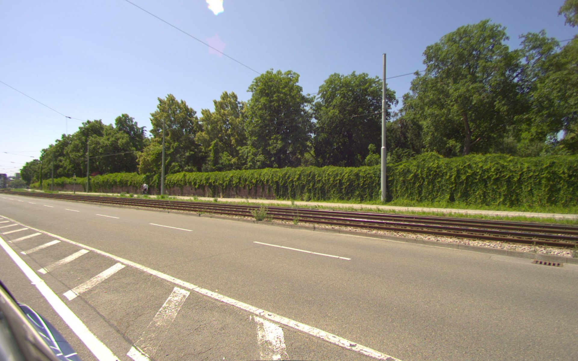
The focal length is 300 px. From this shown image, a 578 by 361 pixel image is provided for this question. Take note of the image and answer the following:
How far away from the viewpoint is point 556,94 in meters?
20.7

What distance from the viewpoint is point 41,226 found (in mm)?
11342

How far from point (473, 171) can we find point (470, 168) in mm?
243

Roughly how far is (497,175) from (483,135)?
386 inches

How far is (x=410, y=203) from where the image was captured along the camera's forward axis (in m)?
19.6

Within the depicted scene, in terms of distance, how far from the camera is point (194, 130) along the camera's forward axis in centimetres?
4679

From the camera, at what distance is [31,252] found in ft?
22.3

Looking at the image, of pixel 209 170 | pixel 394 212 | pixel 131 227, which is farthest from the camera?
pixel 209 170

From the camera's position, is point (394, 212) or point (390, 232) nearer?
point (390, 232)

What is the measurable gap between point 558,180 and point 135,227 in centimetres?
2002

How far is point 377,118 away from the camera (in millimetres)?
32815

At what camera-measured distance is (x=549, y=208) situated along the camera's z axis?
15.4 metres

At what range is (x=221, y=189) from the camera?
110 ft

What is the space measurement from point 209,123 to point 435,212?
3595cm

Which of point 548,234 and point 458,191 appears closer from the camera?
point 548,234

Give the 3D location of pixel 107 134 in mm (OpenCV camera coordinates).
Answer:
(-37819, -9292, 64242)

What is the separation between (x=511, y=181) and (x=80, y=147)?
270 feet

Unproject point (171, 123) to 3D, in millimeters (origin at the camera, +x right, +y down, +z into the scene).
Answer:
(-17320, -8287, 45988)

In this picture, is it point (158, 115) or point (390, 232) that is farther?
point (158, 115)

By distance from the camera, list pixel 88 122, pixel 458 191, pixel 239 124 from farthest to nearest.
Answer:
pixel 88 122, pixel 239 124, pixel 458 191

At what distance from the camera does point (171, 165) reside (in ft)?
140

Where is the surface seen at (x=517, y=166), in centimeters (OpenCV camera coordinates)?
(1279, -67, 1647)

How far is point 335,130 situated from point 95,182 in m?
51.2
